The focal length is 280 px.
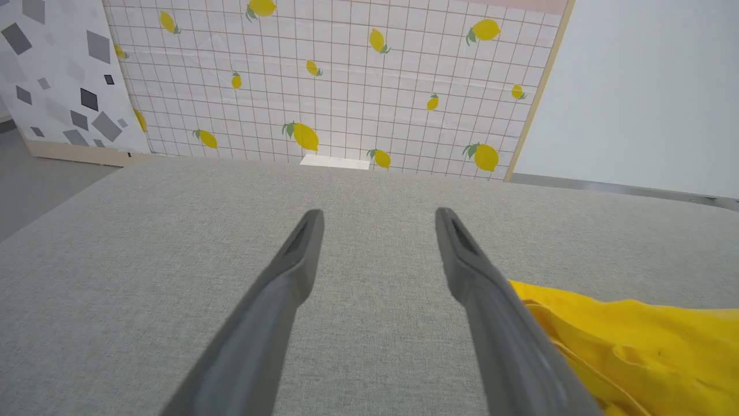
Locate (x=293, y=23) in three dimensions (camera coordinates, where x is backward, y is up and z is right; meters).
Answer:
(-0.755, 0.469, -0.203)

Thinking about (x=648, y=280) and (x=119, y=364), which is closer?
(x=119, y=364)

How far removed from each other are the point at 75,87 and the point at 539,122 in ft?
5.287

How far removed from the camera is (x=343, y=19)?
29.20 inches

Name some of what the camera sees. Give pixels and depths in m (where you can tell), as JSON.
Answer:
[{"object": "garment", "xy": [635, 341]}, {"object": "lemon-patterned tiled panel", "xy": [346, 87], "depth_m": 0.836}]

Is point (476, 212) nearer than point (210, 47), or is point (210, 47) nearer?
point (476, 212)

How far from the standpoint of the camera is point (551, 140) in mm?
1048

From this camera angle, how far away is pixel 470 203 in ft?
1.179

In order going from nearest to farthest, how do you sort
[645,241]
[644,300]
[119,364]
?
[119,364] < [644,300] < [645,241]

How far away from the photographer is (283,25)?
29.90 inches

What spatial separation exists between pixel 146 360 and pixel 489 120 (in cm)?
91.5

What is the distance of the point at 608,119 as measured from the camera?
38.90 inches

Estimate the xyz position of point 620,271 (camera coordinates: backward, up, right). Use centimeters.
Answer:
(-27.1, -7.4, 25.2)

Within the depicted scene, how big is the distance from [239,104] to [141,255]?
75.4cm

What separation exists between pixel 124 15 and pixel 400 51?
31.25 inches

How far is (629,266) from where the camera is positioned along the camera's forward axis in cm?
27.9

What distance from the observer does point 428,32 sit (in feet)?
2.441

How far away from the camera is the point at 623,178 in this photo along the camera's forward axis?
1105 mm
